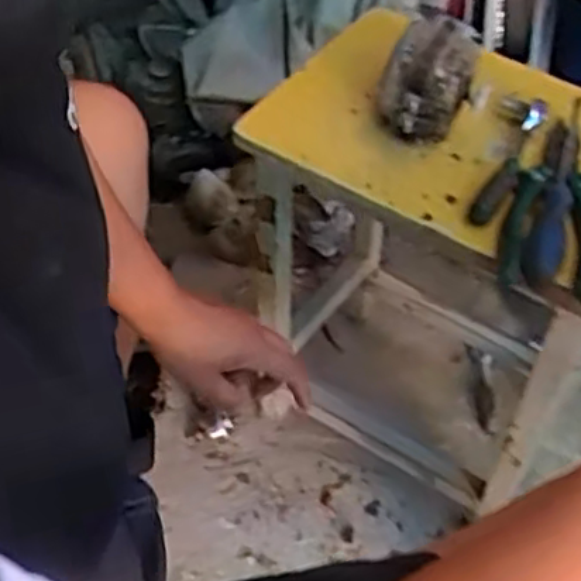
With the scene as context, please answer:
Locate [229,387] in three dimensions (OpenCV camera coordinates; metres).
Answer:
(-0.049, 0.077, 0.696)

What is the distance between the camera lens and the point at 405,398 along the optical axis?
3.597ft

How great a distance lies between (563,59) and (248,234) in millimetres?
546

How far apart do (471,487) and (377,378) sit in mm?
272

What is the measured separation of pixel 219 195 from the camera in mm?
1169

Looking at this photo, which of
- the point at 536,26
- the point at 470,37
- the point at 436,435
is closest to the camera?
the point at 470,37

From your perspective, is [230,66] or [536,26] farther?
[536,26]

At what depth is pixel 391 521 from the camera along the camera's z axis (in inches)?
37.46

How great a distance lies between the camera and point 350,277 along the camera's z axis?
1.032 metres

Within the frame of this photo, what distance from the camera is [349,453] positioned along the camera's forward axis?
100.6cm

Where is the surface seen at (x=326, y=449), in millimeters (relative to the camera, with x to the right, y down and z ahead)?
(42, 186, 1015)

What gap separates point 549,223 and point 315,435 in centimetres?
48.0

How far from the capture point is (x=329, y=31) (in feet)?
3.795

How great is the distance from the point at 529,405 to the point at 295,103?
325 mm

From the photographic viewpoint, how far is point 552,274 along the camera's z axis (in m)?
0.602

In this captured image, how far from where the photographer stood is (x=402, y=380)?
1.120 metres

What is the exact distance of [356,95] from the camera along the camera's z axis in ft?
2.447

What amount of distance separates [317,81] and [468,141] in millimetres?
140

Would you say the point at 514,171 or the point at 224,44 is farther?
the point at 224,44

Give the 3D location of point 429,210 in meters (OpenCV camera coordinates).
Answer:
(0.106, -0.061, 0.664)

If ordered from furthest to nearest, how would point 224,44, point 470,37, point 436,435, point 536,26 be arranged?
point 536,26
point 224,44
point 436,435
point 470,37

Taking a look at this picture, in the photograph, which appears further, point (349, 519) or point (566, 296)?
point (349, 519)

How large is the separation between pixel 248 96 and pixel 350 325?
12.85 inches
